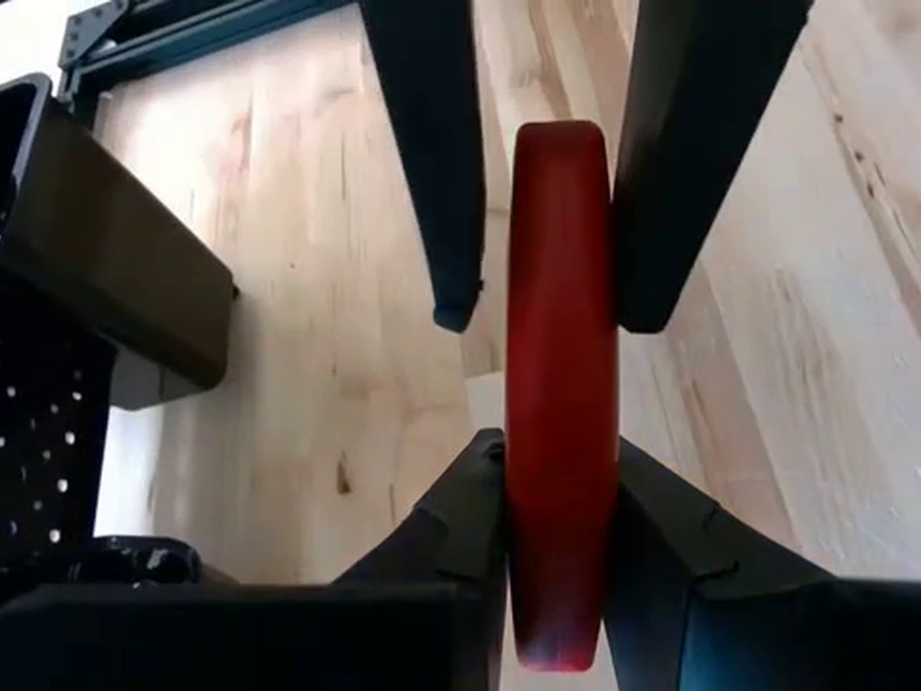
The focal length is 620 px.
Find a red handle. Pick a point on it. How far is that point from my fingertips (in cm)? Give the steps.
Where the fingertips would meet: pixel (556, 459), depth ≈ 11.0 cm
Red handle: pixel (561, 461), depth ≈ 7.8 cm
Ahead = object depth - fingertip depth = 7.8 - 11.0 = -3.2 cm
Right of the fingertips ≈ -0.2 cm
Down from the fingertips ≈ -0.5 cm
Straight-line distance = sqrt(ahead^2 + right^2 + down^2) = sqrt((-3.2)^2 + (-0.2)^2 + (-0.5)^2) = 3.2 cm
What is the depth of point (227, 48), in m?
0.49
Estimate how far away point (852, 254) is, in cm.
29.8
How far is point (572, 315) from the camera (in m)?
0.07
